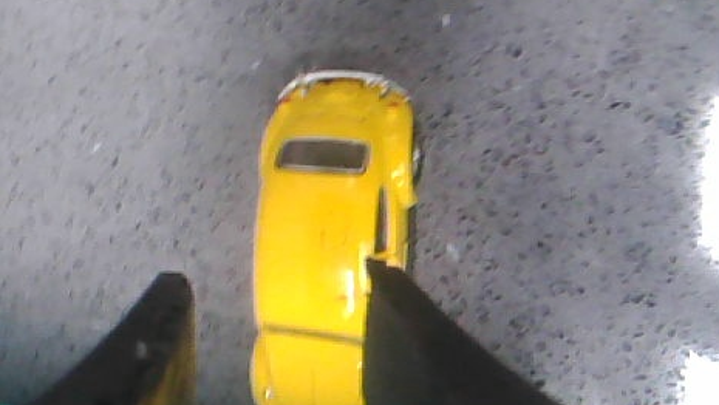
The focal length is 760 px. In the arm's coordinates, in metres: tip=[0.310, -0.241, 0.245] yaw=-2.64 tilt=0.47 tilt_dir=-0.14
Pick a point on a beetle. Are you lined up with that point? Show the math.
Beetle: at (325, 254)
Going straight down, the gripper lands at: (398, 244)
Gap right in the image ≈ -0.018 m
Gap up in the image ≈ -0.003 m
Image right, in the arm's axes = (cos(yaw), sin(yaw)) = (cos(-2.64), sin(-2.64)) = (-0.877, -0.481)
Image up, in the arm's axes = (-sin(yaw), cos(yaw)) = (0.481, -0.877)
Move = gap right · image right + gap up · image up = -0.018 · (-0.877, -0.481) + (-0.003) · (0.481, -0.877) = (0.014, 0.011) m
New position = tip + move = (0.310, -0.241) + (0.014, 0.011) = (0.324, -0.230) m
Distance to move = √(0.014² + 0.011²) = 0.018 m
Lined up (within 0.02 m)? 0.018 < 0.02, so yes
